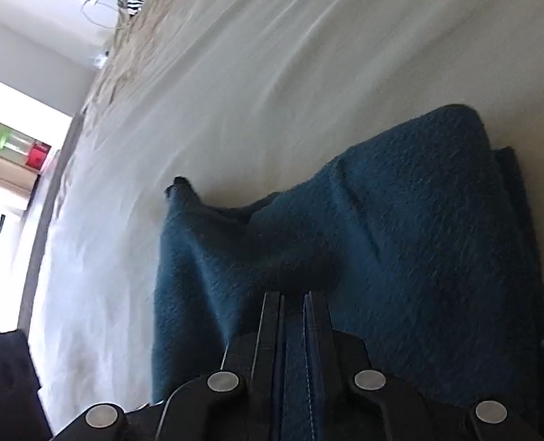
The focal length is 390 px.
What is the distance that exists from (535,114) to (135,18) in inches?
50.16

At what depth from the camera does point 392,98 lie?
0.155m

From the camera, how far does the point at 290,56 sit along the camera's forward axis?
23.0cm

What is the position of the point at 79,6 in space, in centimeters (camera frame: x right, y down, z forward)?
(-96.7, -103.9, 157.4)

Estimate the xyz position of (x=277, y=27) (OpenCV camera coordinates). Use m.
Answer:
(0.003, -0.139, 0.261)

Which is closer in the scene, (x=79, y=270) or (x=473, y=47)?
(x=473, y=47)

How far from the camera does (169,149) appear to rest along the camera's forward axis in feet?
1.085

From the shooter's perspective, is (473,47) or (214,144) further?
(214,144)

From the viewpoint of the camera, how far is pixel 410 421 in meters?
0.067

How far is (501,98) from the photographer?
11.4 centimetres

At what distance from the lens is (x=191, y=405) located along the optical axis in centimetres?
7.3

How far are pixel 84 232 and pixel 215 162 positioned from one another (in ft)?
1.047

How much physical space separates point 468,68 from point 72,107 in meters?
2.047

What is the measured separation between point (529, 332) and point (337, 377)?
0.184 feet

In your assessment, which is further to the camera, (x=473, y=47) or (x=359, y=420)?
(x=473, y=47)

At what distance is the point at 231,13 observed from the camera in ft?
1.168

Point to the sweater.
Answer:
[403,227]

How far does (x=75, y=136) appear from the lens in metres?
1.694
